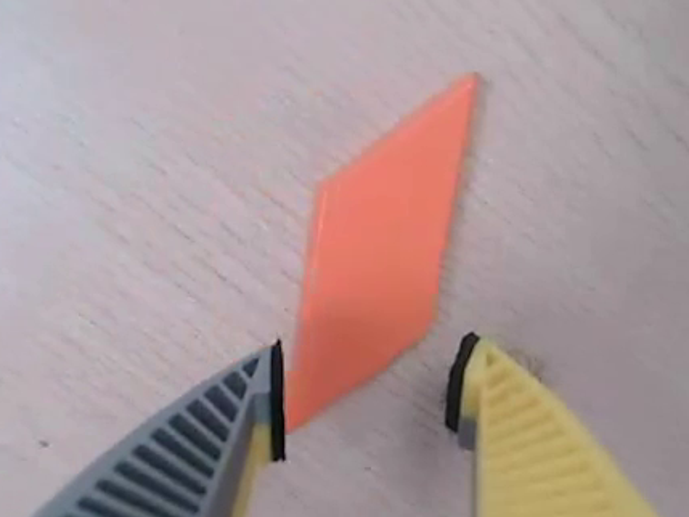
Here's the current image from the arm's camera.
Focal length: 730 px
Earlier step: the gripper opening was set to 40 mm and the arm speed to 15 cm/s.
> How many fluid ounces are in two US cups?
16 fluid ounces
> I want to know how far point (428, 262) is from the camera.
About 14cm
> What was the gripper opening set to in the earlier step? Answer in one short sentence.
The gripper opening was set to 40 mm.
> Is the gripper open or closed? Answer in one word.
Open
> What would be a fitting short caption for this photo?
Gripper reaching for a flat tile
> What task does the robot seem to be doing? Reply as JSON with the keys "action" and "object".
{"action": "pick up", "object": "orange parallelogram"}
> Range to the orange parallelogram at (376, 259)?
About 14cm
